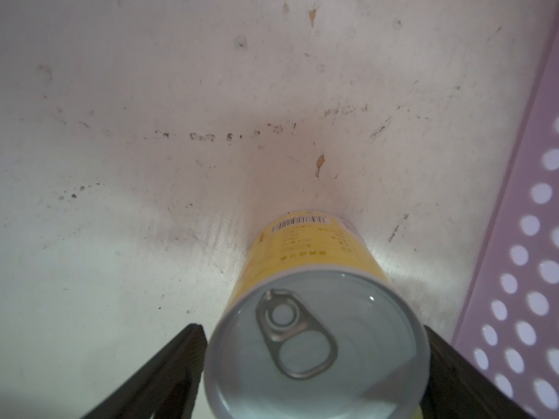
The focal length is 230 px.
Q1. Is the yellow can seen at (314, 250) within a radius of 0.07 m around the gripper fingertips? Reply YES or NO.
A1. YES

